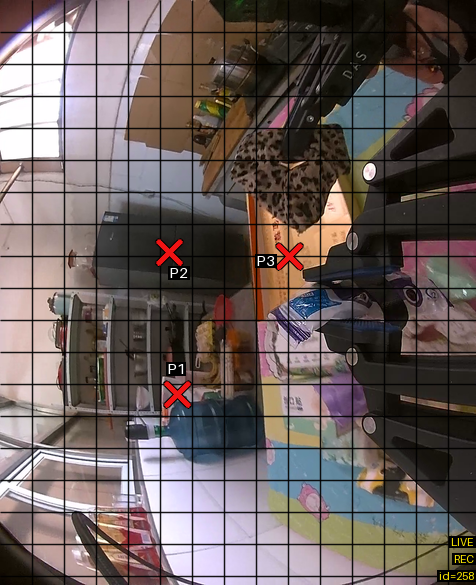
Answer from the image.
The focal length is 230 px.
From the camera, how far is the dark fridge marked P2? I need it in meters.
From where the picture was taken, the dark fridge marked P2 is about 1.88 m away.
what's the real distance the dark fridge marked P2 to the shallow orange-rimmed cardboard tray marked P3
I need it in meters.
The distance from the dark fridge marked P2 to the shallow orange-rimmed cardboard tray marked P3 is 1.73 m.
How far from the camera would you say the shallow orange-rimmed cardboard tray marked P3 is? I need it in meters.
The shallow orange-rimmed cardboard tray marked P3 lies at roughly 0.38 m from the camera.
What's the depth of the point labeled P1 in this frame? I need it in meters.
From the look of it, the point labeled P1 is 1.19 m from the camera.
